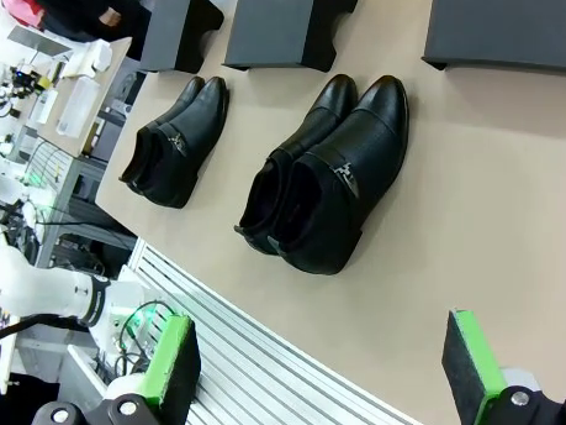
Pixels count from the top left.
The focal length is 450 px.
Query: How far back from the lens is the surface at [65, 235]?
Result: Around 104.9 inches.
Query: How far back from the lens is the surface at [407, 304]?
Result: Around 19.0 inches.
Query: How far back from the lens is the surface at [205, 89]?
Result: Around 33.4 inches.
Query: How far back from the lens is the surface at [167, 11]?
Result: Around 39.1 inches.
Query: How far back from the lens is the surface at [465, 299]?
Result: Around 17.2 inches.
Query: How far back from the lens is the surface at [53, 289]?
Result: Around 35.9 inches.
Query: How far is the surface at [205, 89] located from the surface at [53, 289]?
Result: Around 21.9 inches.
